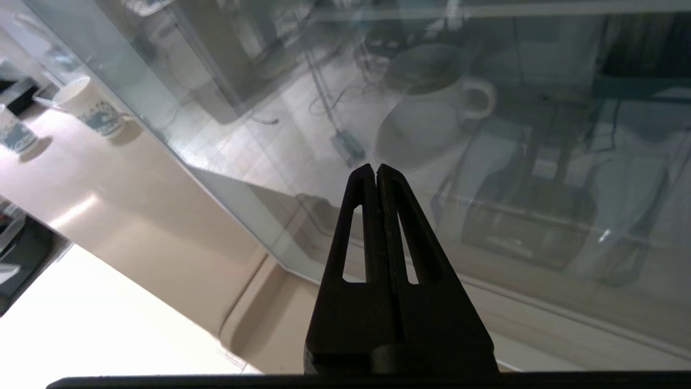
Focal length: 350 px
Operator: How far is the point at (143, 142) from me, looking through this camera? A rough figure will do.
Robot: Approx. 66 centimetres.
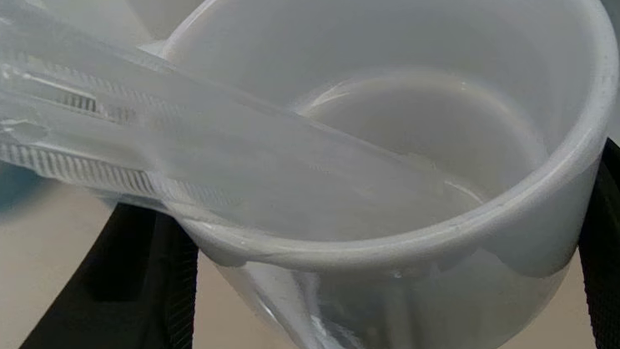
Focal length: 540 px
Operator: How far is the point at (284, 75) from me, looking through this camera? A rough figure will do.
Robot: Approx. 13 centimetres.
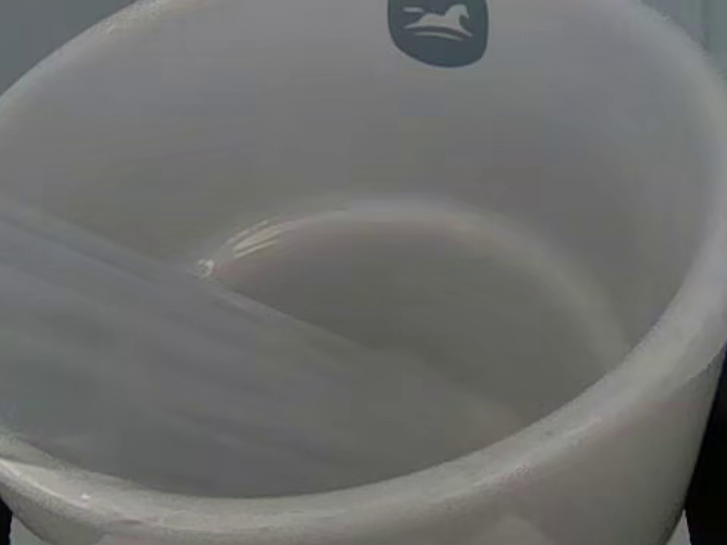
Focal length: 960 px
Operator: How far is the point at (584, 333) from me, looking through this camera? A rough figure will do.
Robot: Approx. 13 centimetres.
